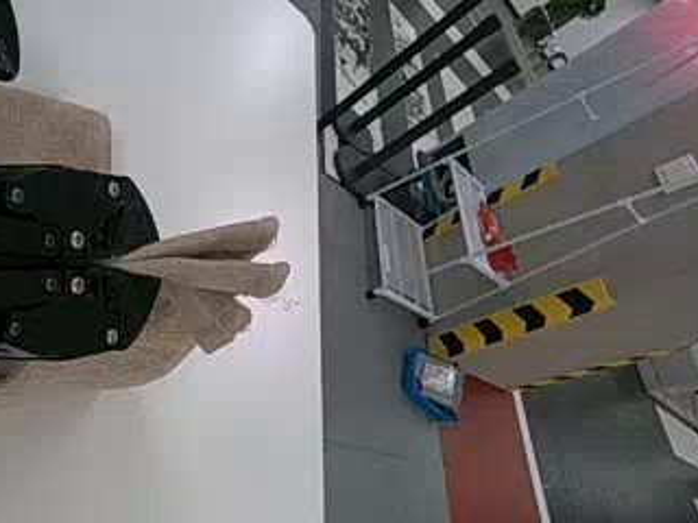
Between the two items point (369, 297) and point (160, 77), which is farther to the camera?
point (369, 297)

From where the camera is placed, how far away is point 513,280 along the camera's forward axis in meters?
2.009

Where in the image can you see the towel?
[221,256]

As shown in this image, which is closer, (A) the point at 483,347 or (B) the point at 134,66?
(B) the point at 134,66

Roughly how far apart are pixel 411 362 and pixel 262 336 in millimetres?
1676

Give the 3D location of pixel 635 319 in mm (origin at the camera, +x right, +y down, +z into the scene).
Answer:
(1166, 236, 1996)

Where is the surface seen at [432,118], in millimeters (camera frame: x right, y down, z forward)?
(376, -646, 2161)

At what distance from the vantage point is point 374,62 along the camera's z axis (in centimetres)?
327.4

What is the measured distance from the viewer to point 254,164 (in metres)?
0.538

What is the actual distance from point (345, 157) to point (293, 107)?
66.80 inches

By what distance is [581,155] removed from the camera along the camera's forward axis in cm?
213.4

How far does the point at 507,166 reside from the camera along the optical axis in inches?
93.75

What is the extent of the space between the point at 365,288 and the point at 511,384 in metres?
1.100

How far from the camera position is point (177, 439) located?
341mm

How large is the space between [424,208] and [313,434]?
2366 mm

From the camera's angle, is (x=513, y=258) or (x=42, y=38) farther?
(x=513, y=258)

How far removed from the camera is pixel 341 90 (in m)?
2.712

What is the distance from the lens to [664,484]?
454.4 centimetres
